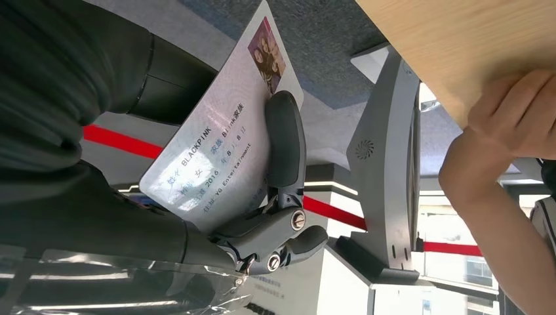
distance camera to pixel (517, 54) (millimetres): 247
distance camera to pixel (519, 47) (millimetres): 240
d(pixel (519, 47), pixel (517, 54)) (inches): 0.4
